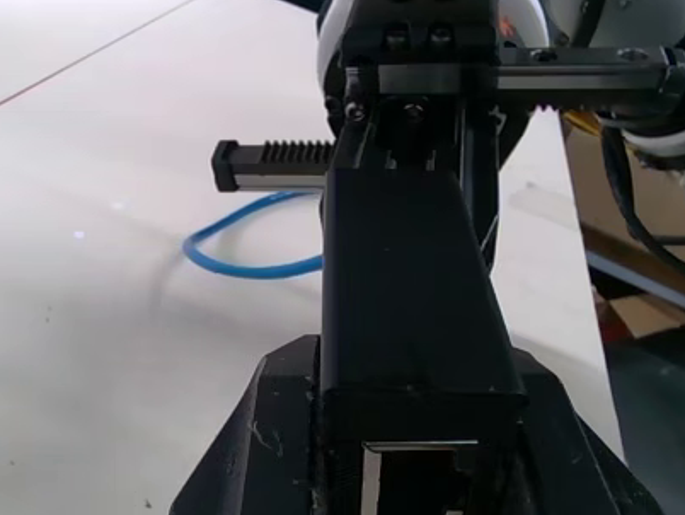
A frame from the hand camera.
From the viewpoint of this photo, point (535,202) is 49.0 cm away.
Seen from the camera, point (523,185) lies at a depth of 50.6 cm.
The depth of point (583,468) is 6.3 cm.
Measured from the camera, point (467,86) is 14.8 cm away.
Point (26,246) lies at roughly 29.1 cm from the camera.
